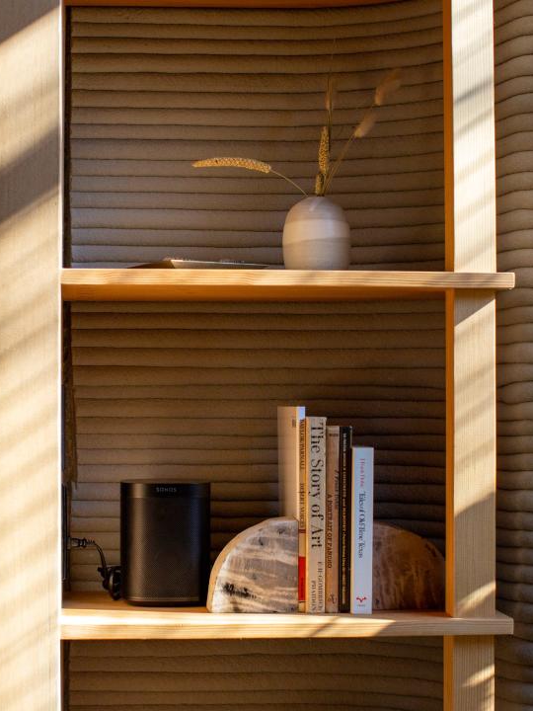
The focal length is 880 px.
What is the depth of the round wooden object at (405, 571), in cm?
138.7
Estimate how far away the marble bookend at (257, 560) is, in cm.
135.7
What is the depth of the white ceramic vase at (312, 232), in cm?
138.5
